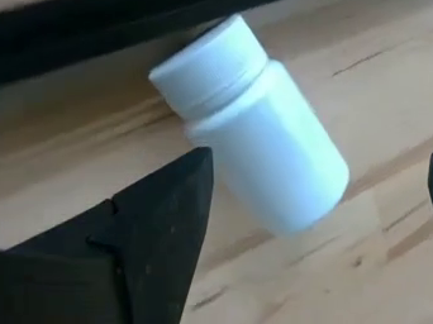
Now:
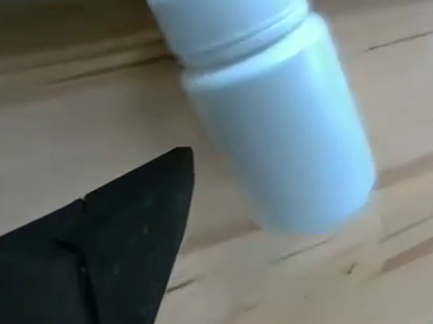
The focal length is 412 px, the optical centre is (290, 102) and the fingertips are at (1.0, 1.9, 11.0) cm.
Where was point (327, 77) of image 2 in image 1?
[291, 109]
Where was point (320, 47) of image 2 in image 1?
[281, 87]
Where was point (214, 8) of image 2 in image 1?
[195, 74]
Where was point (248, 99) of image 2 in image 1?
[233, 137]
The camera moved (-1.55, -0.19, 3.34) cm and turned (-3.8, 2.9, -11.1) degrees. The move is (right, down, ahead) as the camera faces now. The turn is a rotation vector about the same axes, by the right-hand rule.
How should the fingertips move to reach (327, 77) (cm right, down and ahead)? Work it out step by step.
Same point in image 1: (291, 109)
Lens distortion: small
Without the rotation = (291, 109) rotated by (3.8, -2.9, 11.1) degrees = (272, 80)
Parallax in x = 272 - 327 = -55 px
Pixels from centre = 272 - 290 = -18 px
Depth = (focal length × move right - pixels from centre × move ahead) / parallax = (412 × (-1.55) - (-18) × 3.34) / (-55) = (-638.6 - (-60.12)) / (-55) = -578.48 / (-55) = 10.5 cm
Right of the camera = (x - centre x) × depth / focal length = (327 - 290) × 10.5 / 412 = 0.9 cm
Down from the camera = (y - centre y) × depth / focal length = (77 - 102) × 10.5 / 412 = -0.6 cm
From the fingertips = (right, down, depth) - fingertips = (0.9, -0.6, 10.5) - (1.0, 1.9, 11.0) = (-0.1, -2.5, -0.5) cm
Between the fingers? no
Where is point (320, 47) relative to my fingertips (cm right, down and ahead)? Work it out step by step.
Same point in image 1: (281, 87)
Lens distortion: small
Without the rotation = (281, 87) rotated by (3.8, -2.9, 11.1) degrees = (266, 56)
Parallax in x = 266 - 320 = -54 px
Pixels from centre = 266 - 290 = -24 px
Depth = (focal length × move right - pixels from centre × move ahead) / parallax = (412 × (-1.55) - (-24) × 3.34) / (-54) = (-638.6 - (-80.16)) / (-54) = -558.44 / (-54) = 10.3 cm
Right of the camera = (x - centre x) × depth / focal length = (320 - 290) × 10.3 / 412 = 0.8 cm
Down from the camera = (y - centre y) × depth / focal length = (47 - 102) × 10.3 / 412 = -1.4 cm
From the fingertips = (right, down, depth) - fingertips = (0.8, -1.4, 10.3) - (1.0, 1.9, 11.0) = (-0.2, -3.3, -0.7) cm
Between the fingers? no
